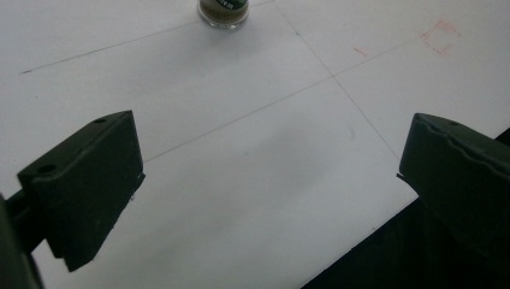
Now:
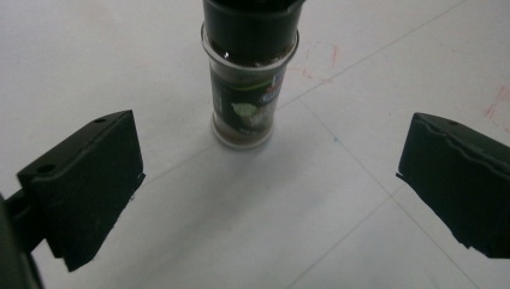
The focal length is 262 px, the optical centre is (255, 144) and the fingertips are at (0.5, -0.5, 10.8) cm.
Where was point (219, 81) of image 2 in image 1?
out of view
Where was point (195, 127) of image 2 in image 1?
[184, 7]
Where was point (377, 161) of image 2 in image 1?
[327, 53]
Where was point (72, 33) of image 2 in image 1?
out of view
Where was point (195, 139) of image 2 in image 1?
[183, 15]
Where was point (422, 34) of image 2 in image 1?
out of view
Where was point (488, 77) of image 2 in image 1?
[431, 12]
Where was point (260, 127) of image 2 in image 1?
[235, 0]
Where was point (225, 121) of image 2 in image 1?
out of view
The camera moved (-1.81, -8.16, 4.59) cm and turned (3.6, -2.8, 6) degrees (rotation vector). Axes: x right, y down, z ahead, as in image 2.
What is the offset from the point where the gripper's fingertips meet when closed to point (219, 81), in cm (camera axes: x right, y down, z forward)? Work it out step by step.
In image 1: out of view, so can't triangulate
Estimated depth ≈ 12.0 cm
Right of the camera = (x - centre x) · depth / focal length = (219 - 255) · 12.0 / 262 = -1.6 cm
Down from the camera = (y - centre y) · depth / focal length = (81 - 144) · 12.0 / 262 = -2.9 cm
Offset = (right, down, depth) - fingertips = (-1.6, -2.9, 12.0) - (0.5, -0.5, 10.8) = (-2.1, -2.4, 1.2) cm
Would the fingertips close on that exact spot? no
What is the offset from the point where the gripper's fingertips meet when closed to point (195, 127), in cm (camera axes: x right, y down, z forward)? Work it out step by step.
In image 1: (184, 7)
Lens distortion: small
Without the rotation = (184, 7) rotated by (-3.6, 2.8, -6) degrees = (187, 36)
Disparity in y = 36 - 127 = -91 px
Pixels from centre = 36 - 144 = -108 px
Depth = (focal length · move down - pixels from centre · move ahead) / disparity = (262 · (-8.16) - (-108) · 4.59) / (-91) = (-2137.92 - (-495.72)) / (-91) = -1642.2 / (-91) = 18.0 cm
Right of the camera = (x - centre x) · depth / focal length = (195 - 255) · 18.0 / 262 = -4.1 cm
Down from the camera = (y - centre y) · depth / focal length = (127 - 144) · 18.0 / 262 = -1.2 cm
Offset = (right, down, depth) - fingertips = (-4.1, -1.2, 18.0) - (0.5, -0.5, 10.8) = (-4.6, -0.7, 7.2) cm
Would the fingertips close on that exact spot? no
